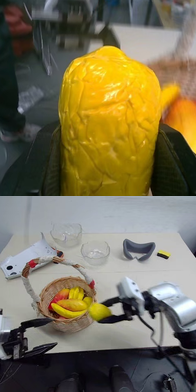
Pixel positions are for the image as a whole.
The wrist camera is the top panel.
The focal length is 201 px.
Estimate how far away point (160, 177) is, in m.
0.073
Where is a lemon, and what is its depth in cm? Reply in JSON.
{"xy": [105, 138], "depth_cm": 6.8}
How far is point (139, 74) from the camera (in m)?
0.076
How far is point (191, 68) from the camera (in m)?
0.271
